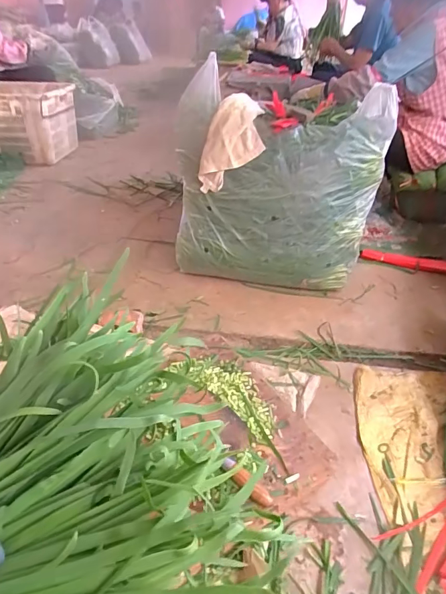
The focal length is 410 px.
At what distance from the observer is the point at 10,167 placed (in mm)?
2505

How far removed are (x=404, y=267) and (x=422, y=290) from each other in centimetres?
13.6

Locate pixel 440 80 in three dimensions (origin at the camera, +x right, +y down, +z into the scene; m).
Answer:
(0.802, -0.797, 1.513)

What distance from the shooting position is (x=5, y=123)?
7.983 feet

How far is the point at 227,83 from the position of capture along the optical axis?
8.614 ft

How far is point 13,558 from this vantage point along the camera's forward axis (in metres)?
0.274

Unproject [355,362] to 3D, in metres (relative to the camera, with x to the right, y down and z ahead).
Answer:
(0.355, 0.175, 1.098)

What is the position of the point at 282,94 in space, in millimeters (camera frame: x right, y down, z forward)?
(383, -1310, 2657)

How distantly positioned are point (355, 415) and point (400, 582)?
331mm

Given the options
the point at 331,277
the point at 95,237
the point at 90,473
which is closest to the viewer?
the point at 90,473

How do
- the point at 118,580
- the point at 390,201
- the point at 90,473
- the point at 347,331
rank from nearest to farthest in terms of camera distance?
the point at 118,580, the point at 90,473, the point at 347,331, the point at 390,201

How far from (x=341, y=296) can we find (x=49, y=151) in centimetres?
207.3

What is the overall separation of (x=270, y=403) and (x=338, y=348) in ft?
1.090

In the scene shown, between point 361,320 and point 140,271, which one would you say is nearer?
point 361,320

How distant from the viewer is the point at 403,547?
71.3 cm

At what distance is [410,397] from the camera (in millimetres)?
1005

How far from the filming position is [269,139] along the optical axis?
1.230 meters

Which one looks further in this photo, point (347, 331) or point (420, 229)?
point (420, 229)

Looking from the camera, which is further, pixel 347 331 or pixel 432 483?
pixel 347 331

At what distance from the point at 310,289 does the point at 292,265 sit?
4.24 inches

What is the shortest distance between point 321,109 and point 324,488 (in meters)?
1.137

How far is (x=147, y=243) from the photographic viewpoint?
165.3 cm

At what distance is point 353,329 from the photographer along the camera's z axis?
3.983 feet
